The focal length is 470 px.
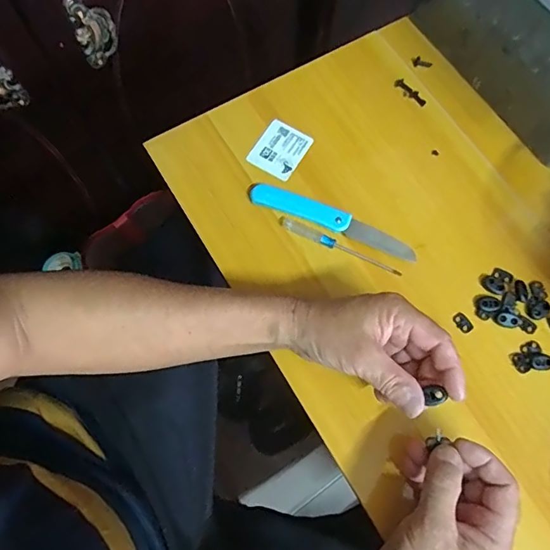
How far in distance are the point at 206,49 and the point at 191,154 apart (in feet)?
0.923

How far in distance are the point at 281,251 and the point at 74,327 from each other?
19.6 cm

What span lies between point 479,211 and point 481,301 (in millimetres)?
94

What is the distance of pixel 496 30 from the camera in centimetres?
46.8

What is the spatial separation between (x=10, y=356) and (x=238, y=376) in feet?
1.858

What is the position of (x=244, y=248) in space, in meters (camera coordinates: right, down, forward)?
(-0.030, -0.025, 0.454)

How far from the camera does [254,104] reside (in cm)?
50.3

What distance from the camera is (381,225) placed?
1.515 ft

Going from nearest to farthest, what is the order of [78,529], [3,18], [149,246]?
[78,529] → [3,18] → [149,246]

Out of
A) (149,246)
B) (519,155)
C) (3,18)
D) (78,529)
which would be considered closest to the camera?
(78,529)

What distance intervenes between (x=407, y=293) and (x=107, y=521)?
1.044ft

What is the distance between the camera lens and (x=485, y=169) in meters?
0.486

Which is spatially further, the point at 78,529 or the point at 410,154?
the point at 410,154

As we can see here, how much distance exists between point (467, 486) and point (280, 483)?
0.575 m

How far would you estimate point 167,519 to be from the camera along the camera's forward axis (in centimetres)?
42.5

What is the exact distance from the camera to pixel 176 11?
1.989 ft

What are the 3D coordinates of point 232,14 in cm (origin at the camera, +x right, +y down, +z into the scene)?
(-5.9, -35.8, 64.5)

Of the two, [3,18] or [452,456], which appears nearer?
[452,456]

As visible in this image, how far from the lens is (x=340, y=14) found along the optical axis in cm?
64.9

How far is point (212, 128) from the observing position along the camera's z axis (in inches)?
19.10

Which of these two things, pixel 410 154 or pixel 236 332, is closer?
pixel 236 332

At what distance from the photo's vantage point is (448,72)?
527 mm

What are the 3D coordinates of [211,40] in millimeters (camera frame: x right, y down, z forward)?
(-90, -331, 664)
